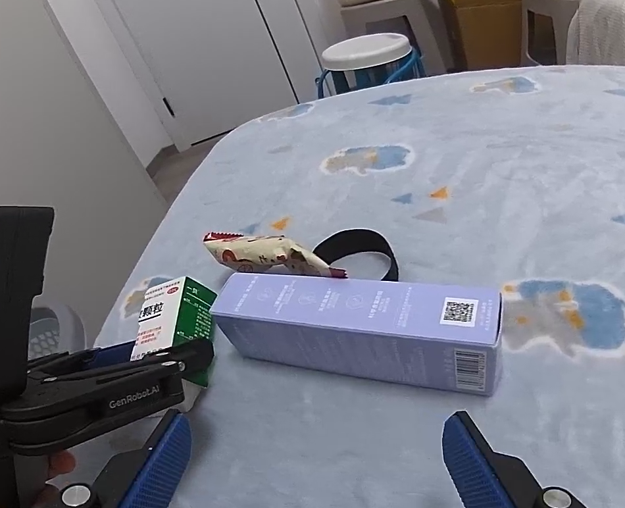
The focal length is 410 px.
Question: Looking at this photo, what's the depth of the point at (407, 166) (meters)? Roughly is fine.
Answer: Roughly 0.35 meters from the viewpoint.

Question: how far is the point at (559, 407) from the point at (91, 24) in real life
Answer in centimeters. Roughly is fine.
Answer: ~213 centimeters

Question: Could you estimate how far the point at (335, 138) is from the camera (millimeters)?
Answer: Somewhere near 437 millimeters.

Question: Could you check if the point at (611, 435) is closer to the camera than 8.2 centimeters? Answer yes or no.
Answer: no

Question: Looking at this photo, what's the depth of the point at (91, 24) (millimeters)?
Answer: Estimated at 1484 millimeters.

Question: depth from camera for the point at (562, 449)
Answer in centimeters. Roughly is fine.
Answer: I'd say 14 centimeters.

